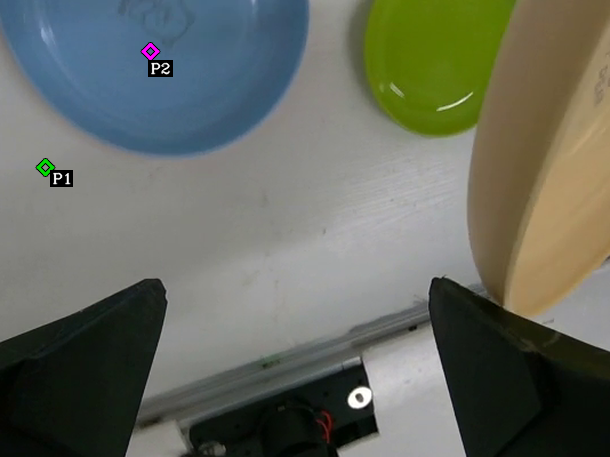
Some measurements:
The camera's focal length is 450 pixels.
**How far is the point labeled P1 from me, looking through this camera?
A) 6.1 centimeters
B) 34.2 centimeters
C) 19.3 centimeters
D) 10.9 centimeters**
B

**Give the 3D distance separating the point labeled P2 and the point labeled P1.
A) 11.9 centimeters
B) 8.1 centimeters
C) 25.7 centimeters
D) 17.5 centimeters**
A

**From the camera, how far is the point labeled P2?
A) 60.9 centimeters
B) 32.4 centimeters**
B

